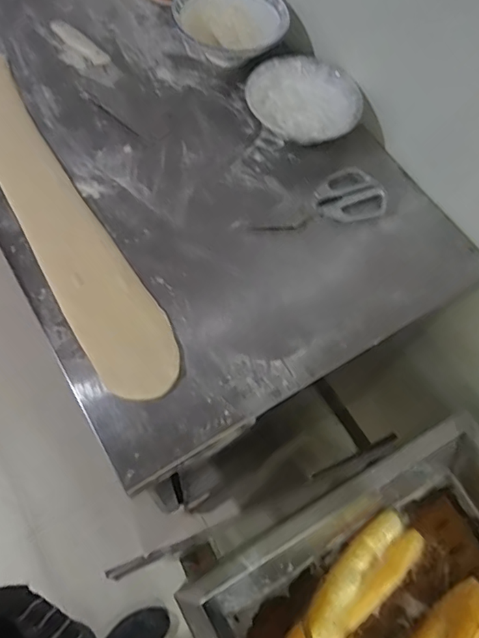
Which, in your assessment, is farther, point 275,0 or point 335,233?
point 275,0

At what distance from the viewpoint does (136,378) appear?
0.637 metres

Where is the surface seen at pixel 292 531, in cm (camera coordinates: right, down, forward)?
(7.0, 28.3, 68.4)

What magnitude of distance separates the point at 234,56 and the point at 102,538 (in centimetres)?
119.9

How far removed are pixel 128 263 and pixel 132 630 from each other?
0.968 m

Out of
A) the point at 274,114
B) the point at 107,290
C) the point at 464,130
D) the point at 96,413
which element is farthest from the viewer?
the point at 274,114

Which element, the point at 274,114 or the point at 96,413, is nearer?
the point at 96,413

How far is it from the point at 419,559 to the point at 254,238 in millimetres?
523

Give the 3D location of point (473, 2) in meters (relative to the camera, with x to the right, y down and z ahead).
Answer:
(0.302, -0.410, 0.660)

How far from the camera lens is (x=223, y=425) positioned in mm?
618

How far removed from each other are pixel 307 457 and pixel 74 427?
0.689 m

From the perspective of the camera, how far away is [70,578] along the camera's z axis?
4.271ft

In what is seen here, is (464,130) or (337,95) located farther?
(337,95)

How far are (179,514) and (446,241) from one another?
1024 mm

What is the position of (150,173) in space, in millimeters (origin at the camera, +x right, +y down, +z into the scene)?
(-133, -218, 761)

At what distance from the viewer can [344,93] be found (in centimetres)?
81.8

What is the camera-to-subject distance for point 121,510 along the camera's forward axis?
1.402m

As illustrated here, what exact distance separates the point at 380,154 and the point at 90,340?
0.521m

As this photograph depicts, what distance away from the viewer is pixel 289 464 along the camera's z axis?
1468 mm

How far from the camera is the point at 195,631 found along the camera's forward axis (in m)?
0.629

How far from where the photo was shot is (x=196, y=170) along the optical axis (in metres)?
0.786

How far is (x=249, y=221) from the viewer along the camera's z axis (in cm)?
74.7

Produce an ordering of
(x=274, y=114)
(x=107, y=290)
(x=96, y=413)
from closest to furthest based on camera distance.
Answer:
1. (x=96, y=413)
2. (x=107, y=290)
3. (x=274, y=114)
